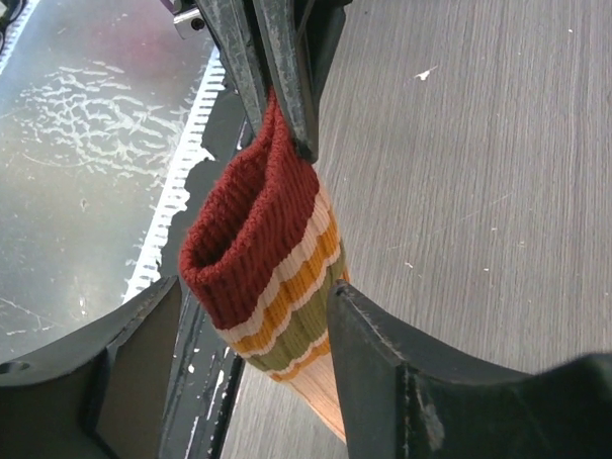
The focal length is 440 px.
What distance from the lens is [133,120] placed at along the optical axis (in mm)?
491

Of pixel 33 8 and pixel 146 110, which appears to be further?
pixel 33 8

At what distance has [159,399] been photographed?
0.383 ft

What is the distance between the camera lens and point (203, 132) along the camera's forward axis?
462 millimetres

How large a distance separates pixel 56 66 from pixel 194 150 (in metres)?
0.279

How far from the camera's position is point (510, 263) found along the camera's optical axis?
35.5 centimetres

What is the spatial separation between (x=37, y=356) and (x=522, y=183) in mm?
379

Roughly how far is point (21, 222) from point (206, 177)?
9.20 inches

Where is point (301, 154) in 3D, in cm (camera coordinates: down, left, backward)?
(-2.4, 0.2, -13.9)

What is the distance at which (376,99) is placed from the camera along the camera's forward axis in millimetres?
436

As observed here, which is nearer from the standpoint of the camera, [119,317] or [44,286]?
[119,317]

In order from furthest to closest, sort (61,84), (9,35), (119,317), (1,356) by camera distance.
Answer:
(9,35) → (61,84) → (1,356) → (119,317)

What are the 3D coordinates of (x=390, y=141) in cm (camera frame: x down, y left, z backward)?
(-8.1, -7.7, -41.5)

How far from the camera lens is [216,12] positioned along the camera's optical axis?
5.25 inches

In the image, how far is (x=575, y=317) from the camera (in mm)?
331

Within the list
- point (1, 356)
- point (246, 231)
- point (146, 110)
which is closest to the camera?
point (246, 231)

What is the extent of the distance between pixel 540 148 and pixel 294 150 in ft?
1.042

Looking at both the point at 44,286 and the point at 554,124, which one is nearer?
the point at 554,124

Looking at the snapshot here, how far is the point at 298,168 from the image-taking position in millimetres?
139

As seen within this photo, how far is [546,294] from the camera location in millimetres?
341

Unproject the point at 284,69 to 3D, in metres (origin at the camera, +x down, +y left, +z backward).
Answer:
(-0.048, 0.007, -0.133)

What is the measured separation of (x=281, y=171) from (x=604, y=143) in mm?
348

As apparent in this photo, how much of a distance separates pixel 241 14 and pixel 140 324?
0.315 ft
